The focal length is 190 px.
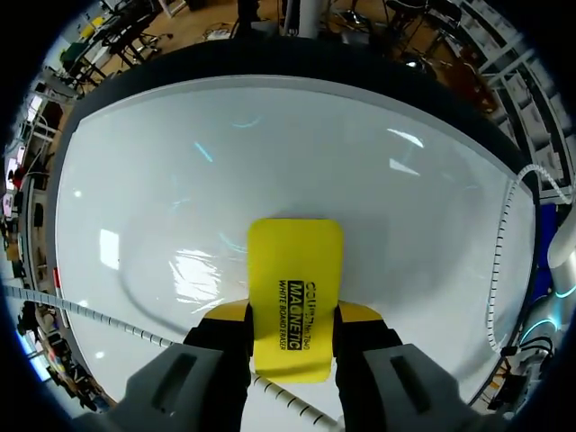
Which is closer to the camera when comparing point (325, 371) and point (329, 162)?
point (325, 371)

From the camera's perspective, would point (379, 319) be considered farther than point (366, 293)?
No

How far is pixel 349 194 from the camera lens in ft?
0.399

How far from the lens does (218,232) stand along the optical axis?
0.397 ft

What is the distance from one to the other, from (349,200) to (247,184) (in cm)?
6.9

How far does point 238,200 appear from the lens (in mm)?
122

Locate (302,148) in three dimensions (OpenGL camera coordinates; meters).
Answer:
(0.007, 0.048, -0.122)

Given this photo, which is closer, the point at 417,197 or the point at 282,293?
the point at 282,293

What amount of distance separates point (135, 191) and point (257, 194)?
4.54 inches

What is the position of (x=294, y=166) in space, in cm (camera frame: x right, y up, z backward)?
(0.1, 3.6, -12.2)

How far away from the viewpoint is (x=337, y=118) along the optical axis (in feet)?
0.403

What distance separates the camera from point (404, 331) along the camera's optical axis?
0.118 m

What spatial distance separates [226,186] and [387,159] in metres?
0.116

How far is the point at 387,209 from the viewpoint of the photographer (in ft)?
0.398

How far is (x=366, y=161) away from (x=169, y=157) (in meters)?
0.151

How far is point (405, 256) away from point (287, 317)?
94 mm

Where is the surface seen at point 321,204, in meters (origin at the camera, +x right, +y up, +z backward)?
(0.019, 0.010, -0.121)

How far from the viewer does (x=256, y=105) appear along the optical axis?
0.123m

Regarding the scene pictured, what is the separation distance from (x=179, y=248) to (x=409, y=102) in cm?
22.9

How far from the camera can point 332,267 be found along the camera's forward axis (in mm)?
91

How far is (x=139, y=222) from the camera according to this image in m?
0.121
